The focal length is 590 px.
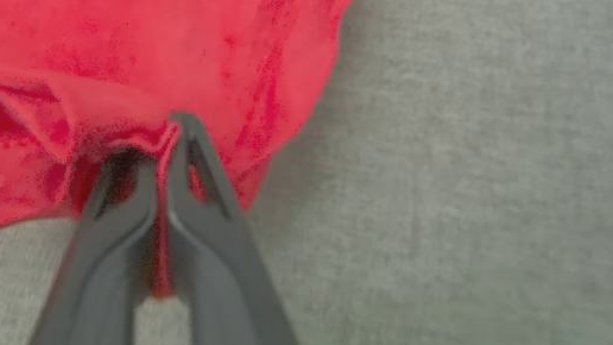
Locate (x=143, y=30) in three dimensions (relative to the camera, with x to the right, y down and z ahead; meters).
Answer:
(-0.045, -0.040, 0.155)

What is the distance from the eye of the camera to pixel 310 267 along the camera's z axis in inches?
5.57

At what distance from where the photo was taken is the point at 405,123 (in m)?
0.16

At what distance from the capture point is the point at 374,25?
17.3cm

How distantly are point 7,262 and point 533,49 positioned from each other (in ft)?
0.49

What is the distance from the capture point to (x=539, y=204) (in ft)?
0.51

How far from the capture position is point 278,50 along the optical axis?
15.4cm

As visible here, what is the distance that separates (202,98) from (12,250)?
6.1 centimetres

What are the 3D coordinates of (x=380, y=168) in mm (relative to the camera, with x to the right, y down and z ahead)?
(18, -2, 154)

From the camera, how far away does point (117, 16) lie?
0.16m

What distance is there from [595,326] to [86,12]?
147 millimetres

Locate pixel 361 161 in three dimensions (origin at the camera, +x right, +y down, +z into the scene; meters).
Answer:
(0.013, -0.003, 0.154)

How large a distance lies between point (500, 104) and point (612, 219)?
0.04 m

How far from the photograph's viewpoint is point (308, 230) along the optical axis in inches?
5.70

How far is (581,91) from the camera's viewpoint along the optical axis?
0.17 metres

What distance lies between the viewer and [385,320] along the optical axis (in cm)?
13.9
